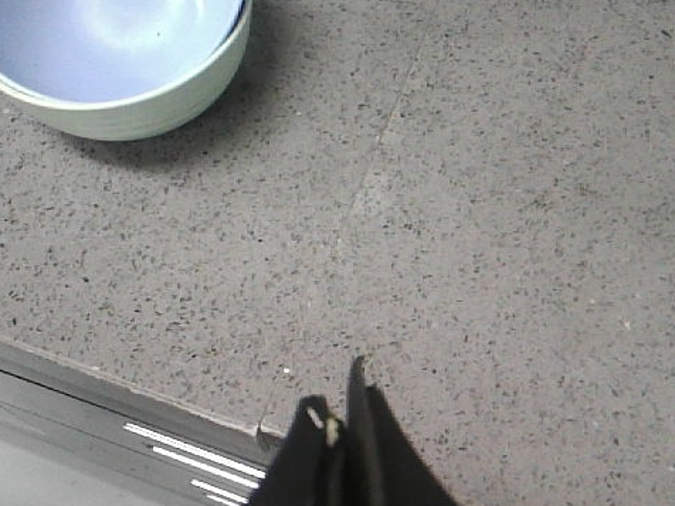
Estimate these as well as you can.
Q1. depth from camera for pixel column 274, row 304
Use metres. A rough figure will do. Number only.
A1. 0.30

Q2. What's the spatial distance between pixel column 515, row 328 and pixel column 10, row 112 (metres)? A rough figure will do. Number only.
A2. 0.27

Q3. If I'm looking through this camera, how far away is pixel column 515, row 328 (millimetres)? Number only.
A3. 290

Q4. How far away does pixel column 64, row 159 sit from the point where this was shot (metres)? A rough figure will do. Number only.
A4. 0.34

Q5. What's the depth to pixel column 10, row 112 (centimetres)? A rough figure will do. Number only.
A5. 36

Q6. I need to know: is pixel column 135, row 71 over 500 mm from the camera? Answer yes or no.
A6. No

